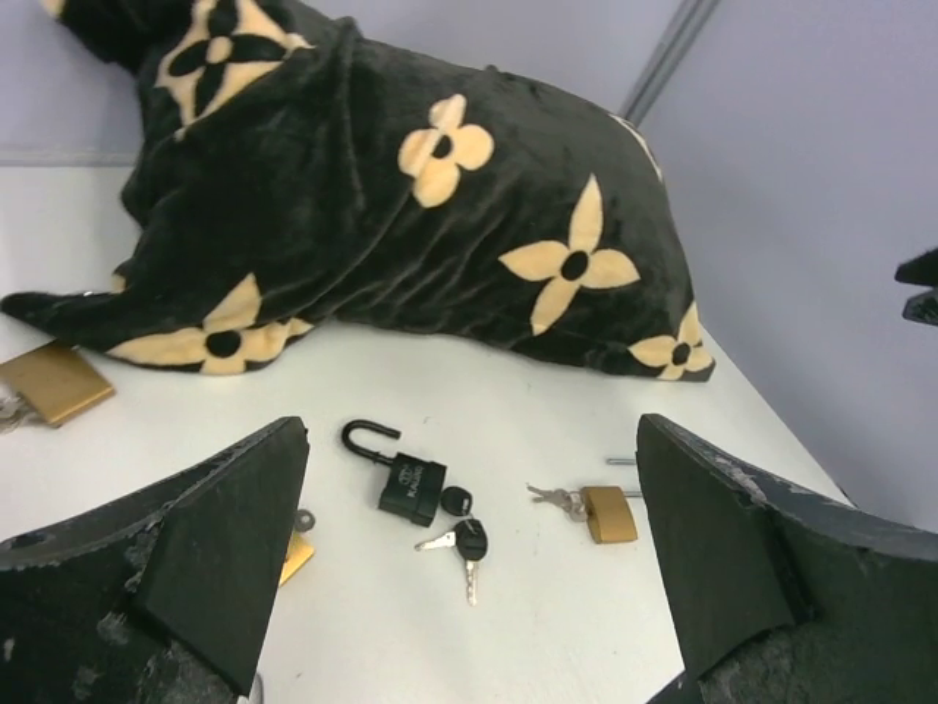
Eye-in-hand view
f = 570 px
If we only count the gripper's forward direction, how far is the key at (471, 534) from the fingertips? Roughly is fine. Use a full sentence.

The key at (471, 534) lies ahead of the gripper tips, along the gripper axis, by 4 in.

Operator check: the padlock at (412, 492) left or right of TCP? Use a full sentence.

Relative to the gripper, the padlock at (412, 492) is on the left.

How far does the hand need to go straight ahead to be even with the padlock at (412, 492)? Roughly is fine. Use a full sentence.

Measured along the approach axis, the fingertips are short of the padlock at (412, 492) by 5 in.

